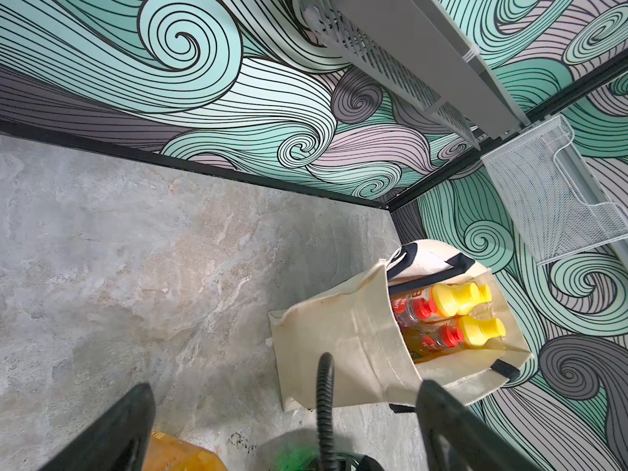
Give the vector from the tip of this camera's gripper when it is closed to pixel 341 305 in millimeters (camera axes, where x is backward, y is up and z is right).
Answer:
(-256, -35, 44)

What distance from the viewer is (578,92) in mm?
669

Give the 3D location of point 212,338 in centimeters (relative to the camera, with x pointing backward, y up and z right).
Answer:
(-38.5, -14.7, -15.7)

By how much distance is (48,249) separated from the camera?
0.969ft

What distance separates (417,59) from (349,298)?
0.251 meters

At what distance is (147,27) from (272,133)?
0.256m

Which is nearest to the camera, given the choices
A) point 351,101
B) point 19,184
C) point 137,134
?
point 19,184

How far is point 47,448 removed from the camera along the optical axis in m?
0.235

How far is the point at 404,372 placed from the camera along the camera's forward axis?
282 millimetres

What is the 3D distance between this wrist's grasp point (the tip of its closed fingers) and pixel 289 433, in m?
0.395

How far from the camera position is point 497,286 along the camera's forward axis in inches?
19.96

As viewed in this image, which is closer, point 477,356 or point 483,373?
point 483,373

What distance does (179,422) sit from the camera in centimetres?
31.8

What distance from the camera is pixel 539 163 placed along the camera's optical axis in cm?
65.7

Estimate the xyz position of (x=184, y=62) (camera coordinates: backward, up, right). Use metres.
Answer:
(-0.357, 0.228, -0.184)

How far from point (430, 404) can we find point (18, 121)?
0.556 m

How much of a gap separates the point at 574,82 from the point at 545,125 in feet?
0.394

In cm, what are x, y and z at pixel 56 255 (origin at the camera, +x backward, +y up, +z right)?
(-29.8, -2.4, -32.8)

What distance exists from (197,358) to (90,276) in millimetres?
177

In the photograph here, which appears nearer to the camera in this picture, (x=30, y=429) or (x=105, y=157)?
(x=30, y=429)

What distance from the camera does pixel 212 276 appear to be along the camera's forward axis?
424 millimetres

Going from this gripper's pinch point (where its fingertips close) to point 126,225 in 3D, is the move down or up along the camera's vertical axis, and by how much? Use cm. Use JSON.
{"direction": "up", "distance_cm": 6.6}

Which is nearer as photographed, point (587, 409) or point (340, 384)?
point (340, 384)

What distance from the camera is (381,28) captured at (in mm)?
232

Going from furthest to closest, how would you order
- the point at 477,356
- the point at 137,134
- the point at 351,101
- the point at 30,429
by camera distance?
1. the point at 351,101
2. the point at 477,356
3. the point at 137,134
4. the point at 30,429

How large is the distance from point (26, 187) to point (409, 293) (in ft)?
2.016

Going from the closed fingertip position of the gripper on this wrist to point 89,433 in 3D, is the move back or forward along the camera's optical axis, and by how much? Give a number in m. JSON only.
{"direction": "back", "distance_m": 0.032}
